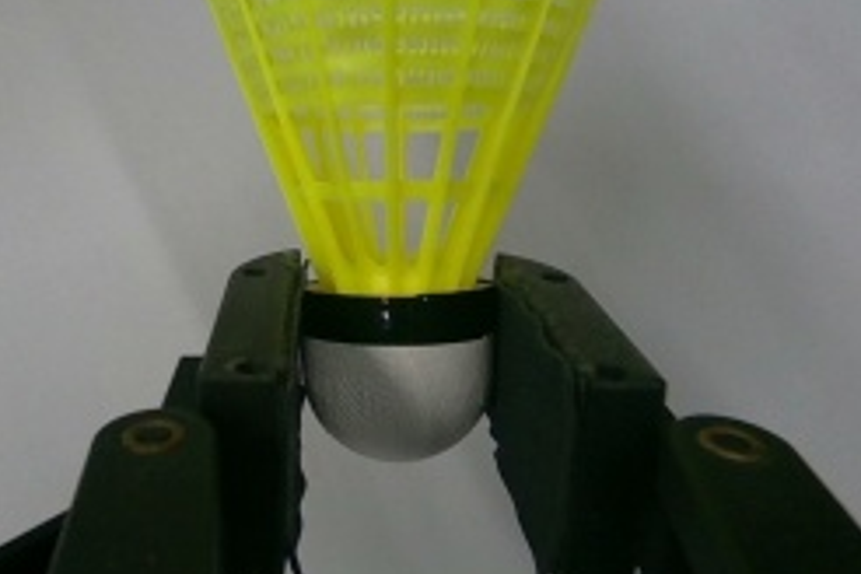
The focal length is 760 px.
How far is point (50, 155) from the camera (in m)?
0.179
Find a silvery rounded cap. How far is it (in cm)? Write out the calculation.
Pixel: (397, 397)
Edges: (398, 300), (401, 461)
Apparent size = √((401 - 398)² + (461 - 300)²) = 161 px
Real size ≈ 2.0 cm
Distance = focal length · real size / apparent size = 760 · 2.0 / 161 = 9.4 cm
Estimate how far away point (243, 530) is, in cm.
7.5
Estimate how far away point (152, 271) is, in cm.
17.2
